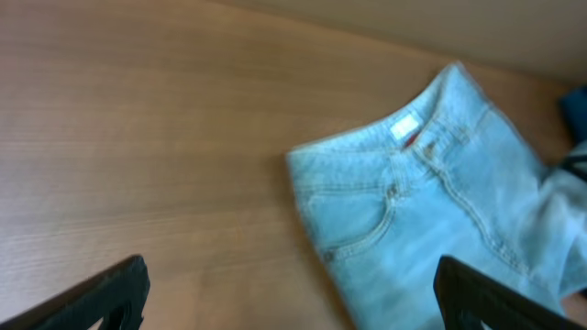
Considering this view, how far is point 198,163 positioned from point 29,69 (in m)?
0.147

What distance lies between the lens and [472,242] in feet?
1.106

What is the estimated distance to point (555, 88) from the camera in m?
0.582

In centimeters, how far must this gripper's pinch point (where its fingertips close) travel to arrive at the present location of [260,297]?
16.2

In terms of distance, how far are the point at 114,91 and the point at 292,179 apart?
17.2 cm

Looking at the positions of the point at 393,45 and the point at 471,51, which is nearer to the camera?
the point at 393,45

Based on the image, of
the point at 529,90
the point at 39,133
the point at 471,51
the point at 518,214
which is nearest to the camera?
the point at 39,133

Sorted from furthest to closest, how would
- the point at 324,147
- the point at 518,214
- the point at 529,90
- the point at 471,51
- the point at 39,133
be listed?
the point at 529,90 > the point at 471,51 > the point at 518,214 > the point at 324,147 > the point at 39,133

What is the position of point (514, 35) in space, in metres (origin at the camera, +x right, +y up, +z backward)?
(0.333, 0.198, -0.446)

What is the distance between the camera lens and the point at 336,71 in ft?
1.181

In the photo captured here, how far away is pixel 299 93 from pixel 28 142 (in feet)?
0.773

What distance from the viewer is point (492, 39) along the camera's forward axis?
452 mm

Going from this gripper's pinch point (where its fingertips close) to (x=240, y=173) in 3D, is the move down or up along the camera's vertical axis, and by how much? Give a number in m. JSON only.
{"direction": "up", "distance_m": 0.027}

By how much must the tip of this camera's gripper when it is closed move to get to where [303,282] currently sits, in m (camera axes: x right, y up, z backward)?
(0.009, -0.067, -0.160)

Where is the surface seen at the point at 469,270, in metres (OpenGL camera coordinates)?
(0.047, -0.029, -0.080)

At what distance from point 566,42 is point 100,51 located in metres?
0.666

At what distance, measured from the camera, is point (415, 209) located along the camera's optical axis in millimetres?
326

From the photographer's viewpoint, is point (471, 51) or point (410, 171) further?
point (471, 51)

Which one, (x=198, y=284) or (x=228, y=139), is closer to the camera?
(x=198, y=284)

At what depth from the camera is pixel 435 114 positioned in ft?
1.260

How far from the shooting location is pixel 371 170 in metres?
0.325

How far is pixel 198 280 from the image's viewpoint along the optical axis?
0.739 ft

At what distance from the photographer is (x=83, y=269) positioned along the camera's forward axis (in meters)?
0.201

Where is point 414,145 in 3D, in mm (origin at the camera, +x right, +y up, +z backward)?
(144, 25, -356)

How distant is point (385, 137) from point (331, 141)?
0.250 ft

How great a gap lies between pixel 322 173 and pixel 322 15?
0.202 meters

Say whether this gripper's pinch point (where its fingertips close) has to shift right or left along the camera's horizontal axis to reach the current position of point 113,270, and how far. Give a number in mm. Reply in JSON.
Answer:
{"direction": "left", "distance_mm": 48}
